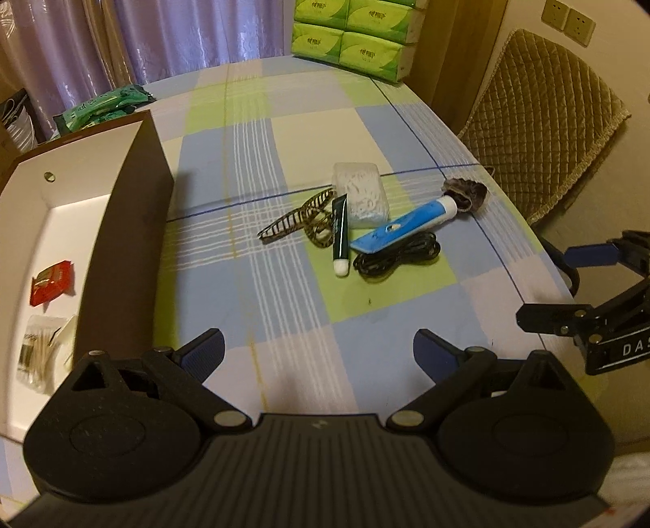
depth of the white-lined brown box at (134, 195) - 242 millimetres
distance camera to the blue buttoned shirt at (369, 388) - can't see any blue buttoned shirt
measured distance pixel (96, 199) to pixel (164, 166) - 134 millimetres
